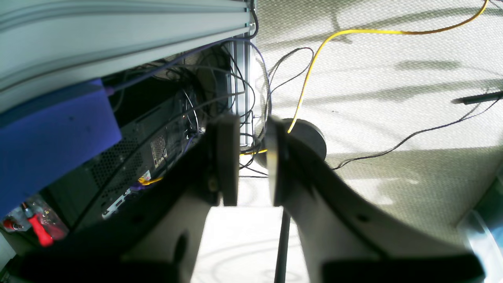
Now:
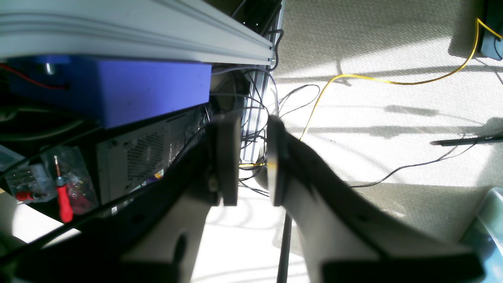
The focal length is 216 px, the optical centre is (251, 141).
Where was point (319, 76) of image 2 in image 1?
[311, 36]
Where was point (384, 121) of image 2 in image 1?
[395, 82]
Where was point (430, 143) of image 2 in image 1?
[452, 101]
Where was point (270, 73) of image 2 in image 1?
[251, 41]
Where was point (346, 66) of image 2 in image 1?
[344, 17]
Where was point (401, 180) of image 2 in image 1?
[415, 146]
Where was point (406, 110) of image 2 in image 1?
[421, 65]
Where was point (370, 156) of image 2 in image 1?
[379, 123]
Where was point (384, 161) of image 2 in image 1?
[396, 128]
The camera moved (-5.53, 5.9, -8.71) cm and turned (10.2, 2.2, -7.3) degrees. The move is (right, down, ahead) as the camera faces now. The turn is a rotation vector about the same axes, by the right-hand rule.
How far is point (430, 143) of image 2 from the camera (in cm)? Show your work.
In image 1: (452, 101)
Lens distortion: small
Without the rotation = (452, 101) rotated by (-10.2, -2.2, 7.3) degrees = (437, 165)
Shift in y = 165 - 143 = 22 px
Pixels from centre = 165 - 141 = 24 px
Depth = (focal length × move down - pixels from centre × move ahead) / shift = (216 × 5.9 - 24 × (-8.71)) / 22 = (1274.4 - (-209.04)) / 22 = 1483.44 / 22 = 67.4 cm
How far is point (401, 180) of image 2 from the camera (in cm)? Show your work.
In image 1: (415, 146)
Lens distortion: small
Without the rotation = (415, 146) rotated by (-10.2, -2.2, 7.3) degrees = (402, 205)
Shift in y = 205 - 180 = 25 px
Pixels from centre = 205 - 141 = 64 px
Depth = (focal length × move down - pixels from centre × move ahead) / shift = (216 × 5.9 - 64 × (-8.71)) / 25 = (1274.4 - (-557.44)) / 25 = 1831.84 / 25 = 73.3 cm
